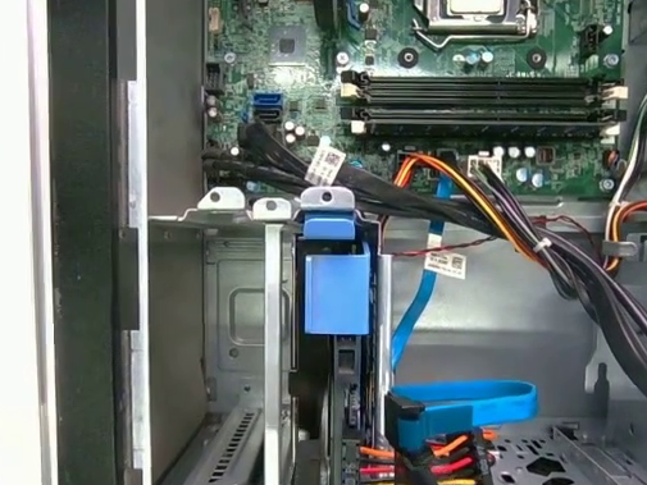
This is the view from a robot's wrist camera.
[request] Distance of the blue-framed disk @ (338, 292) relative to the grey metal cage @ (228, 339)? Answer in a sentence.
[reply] The 3D distance between the grey metal cage @ (228, 339) and the blue-framed disk @ (338, 292) comes to 6.8 inches.
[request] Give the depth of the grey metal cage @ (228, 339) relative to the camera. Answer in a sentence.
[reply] The grey metal cage @ (228, 339) lies at roughly 12.6 inches from the camera.
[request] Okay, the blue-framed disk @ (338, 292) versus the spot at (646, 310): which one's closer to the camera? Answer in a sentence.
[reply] In the depth comparison of the blue-framed disk @ (338, 292) and the spot at (646, 310), the closer one is the blue-framed disk @ (338, 292).
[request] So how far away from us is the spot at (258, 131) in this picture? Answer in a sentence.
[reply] The spot at (258, 131) sits 10.2 inches from the camera.
